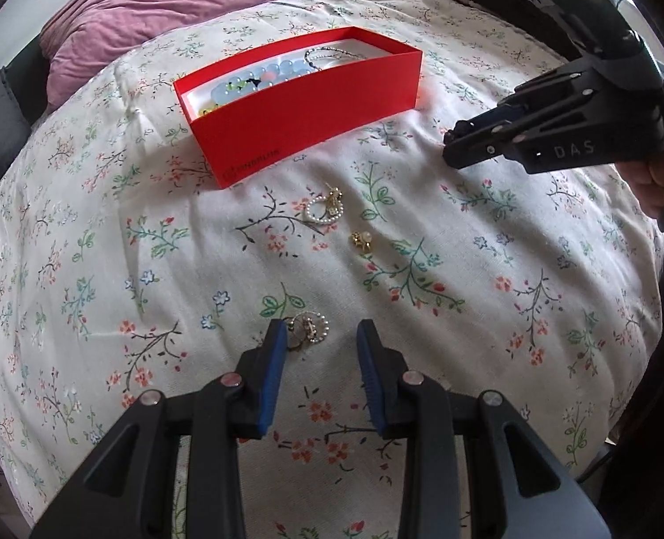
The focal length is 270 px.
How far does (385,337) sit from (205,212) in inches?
4.92

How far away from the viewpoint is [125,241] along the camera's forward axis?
14.1 centimetres

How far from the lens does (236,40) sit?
25.8 cm

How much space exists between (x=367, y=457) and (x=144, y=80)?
1.402 feet

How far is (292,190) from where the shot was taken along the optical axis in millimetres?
157

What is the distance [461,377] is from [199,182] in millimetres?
193

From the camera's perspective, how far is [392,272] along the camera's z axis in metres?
0.135

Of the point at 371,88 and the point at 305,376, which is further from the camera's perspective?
the point at 371,88

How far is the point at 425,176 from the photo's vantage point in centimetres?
16.1

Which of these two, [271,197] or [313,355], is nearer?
[313,355]

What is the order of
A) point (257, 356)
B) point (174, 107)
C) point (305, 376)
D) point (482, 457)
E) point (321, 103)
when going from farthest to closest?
point (174, 107) → point (321, 103) → point (305, 376) → point (257, 356) → point (482, 457)

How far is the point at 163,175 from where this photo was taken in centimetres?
16.7

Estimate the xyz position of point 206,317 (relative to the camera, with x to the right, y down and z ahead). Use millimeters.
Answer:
(-63, 25, 125)

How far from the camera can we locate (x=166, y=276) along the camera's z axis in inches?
5.20

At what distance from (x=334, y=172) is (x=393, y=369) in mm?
123

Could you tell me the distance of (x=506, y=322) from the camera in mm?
116

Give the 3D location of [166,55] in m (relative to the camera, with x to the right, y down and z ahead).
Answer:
(-0.227, -0.297, 0.235)

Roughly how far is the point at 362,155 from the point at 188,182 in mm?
121

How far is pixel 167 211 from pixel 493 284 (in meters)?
0.201

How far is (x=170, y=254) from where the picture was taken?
0.138m

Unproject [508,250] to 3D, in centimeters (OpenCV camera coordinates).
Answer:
(10.7, -1.0, 13.9)

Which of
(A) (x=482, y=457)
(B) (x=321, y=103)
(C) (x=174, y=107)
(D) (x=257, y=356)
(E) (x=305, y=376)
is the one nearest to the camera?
(A) (x=482, y=457)
